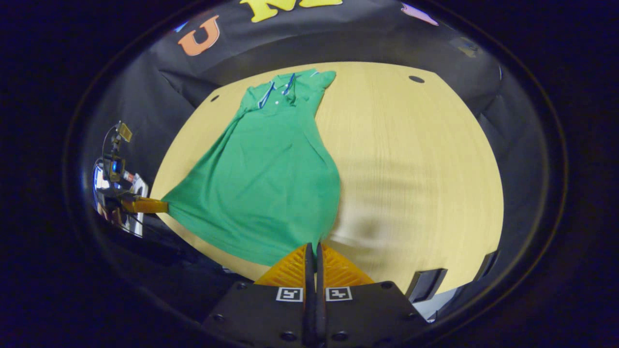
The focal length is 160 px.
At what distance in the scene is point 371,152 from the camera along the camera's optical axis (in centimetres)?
24.0

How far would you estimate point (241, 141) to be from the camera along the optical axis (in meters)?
0.320

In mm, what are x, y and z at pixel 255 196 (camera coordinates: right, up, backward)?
(-93, -35, -249)

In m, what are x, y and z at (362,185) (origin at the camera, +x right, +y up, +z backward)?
(0.077, -0.013, -0.221)

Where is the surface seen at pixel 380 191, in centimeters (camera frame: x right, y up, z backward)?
(10.3, -2.3, -21.0)

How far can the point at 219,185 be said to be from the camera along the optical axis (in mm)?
278

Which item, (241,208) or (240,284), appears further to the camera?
(241,208)

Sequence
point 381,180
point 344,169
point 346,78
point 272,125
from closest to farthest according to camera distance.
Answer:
point 381,180, point 344,169, point 272,125, point 346,78

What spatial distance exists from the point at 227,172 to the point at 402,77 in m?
0.581

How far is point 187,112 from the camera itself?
2.119 ft

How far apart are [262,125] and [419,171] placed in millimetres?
333

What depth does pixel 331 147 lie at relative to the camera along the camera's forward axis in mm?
262

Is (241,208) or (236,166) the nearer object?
(241,208)

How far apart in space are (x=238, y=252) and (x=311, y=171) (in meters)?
0.194

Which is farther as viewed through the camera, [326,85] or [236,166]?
[326,85]

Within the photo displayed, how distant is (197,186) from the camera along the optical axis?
0.283m

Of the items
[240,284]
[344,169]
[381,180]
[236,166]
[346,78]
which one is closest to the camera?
[240,284]

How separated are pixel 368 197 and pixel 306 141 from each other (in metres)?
0.153

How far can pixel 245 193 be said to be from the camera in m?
0.256

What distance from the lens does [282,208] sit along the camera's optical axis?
0.229 meters

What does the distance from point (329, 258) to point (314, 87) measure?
1.378 ft

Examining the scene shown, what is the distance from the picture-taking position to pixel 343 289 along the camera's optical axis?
0.062 metres

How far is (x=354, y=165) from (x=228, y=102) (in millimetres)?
533
